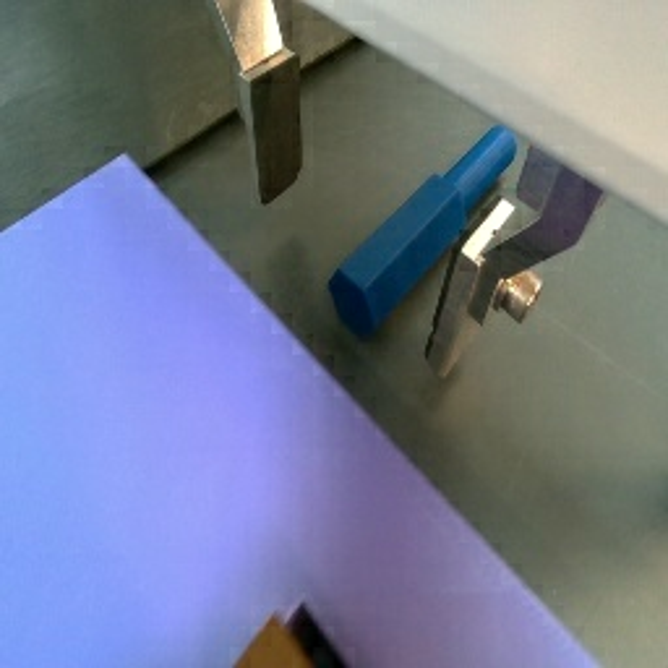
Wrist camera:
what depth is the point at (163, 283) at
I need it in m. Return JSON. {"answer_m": 0.088}
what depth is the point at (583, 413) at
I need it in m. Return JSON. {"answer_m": 0.129}
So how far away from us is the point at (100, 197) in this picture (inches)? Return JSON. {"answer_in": 4.1}
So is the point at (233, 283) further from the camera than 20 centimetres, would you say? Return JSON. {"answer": false}
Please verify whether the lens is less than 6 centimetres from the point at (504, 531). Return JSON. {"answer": false}
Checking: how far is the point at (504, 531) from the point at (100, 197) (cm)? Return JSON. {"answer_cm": 12.7}
